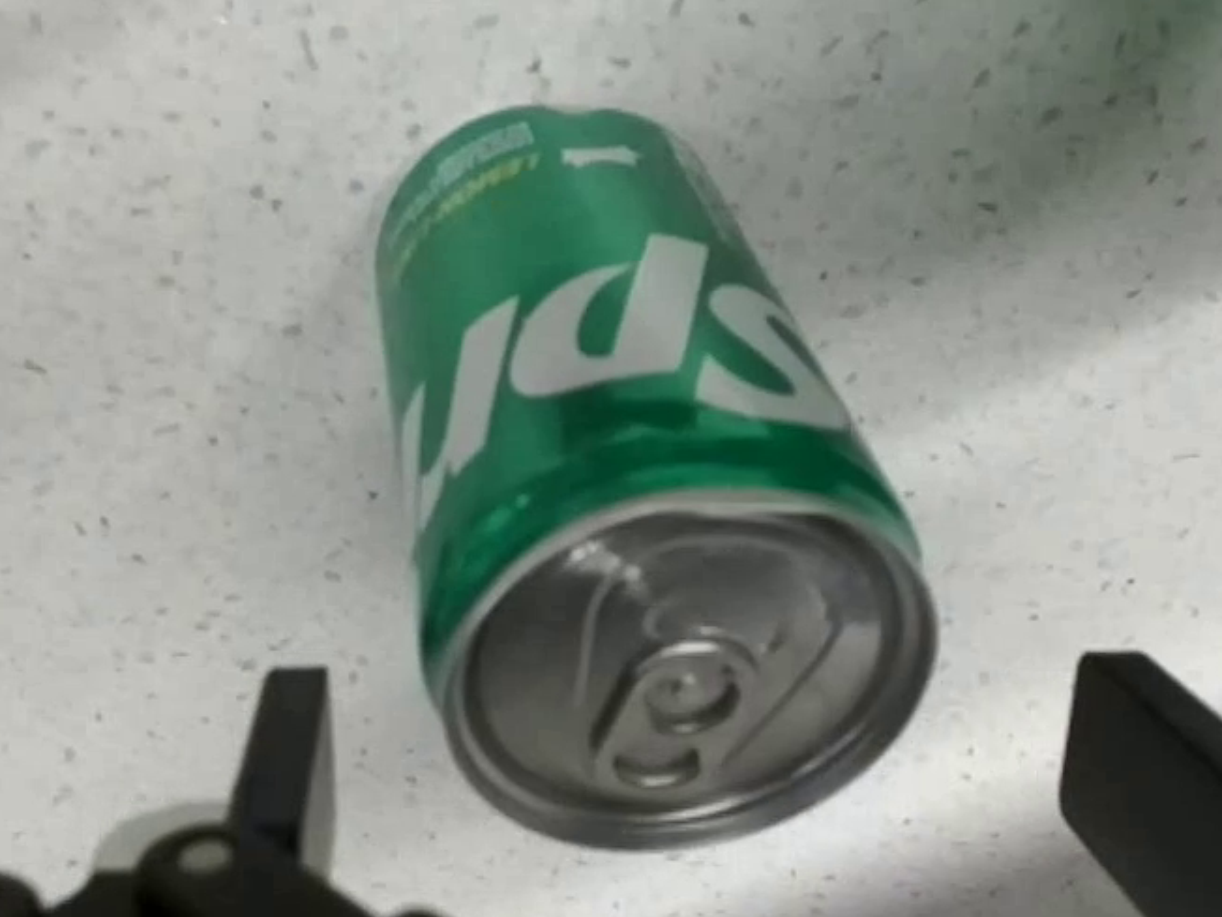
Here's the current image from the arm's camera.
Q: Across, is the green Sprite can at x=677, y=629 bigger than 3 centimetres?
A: yes
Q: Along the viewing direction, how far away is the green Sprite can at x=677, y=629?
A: Roughly 0.143 metres from the viewpoint.
